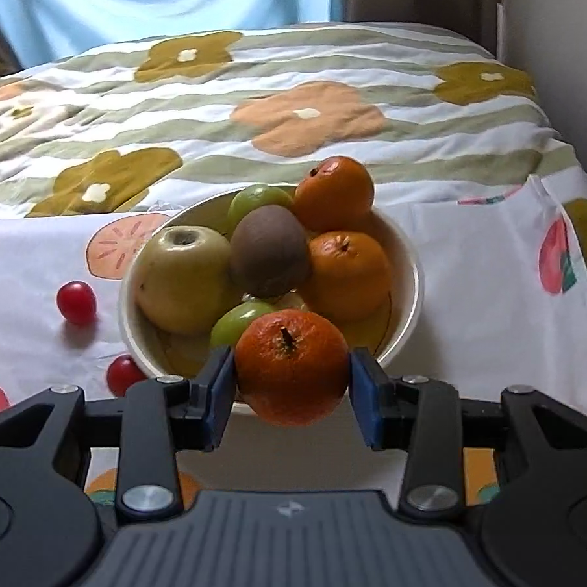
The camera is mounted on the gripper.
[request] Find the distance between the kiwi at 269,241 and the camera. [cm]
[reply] About 28.5 cm.
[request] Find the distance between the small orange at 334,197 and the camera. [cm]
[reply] About 31.9 cm.
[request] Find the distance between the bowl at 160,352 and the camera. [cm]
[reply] About 29.3 cm.
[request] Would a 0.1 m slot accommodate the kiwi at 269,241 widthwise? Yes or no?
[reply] Yes.
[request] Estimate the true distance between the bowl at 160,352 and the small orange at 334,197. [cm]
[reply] About 15.1 cm.
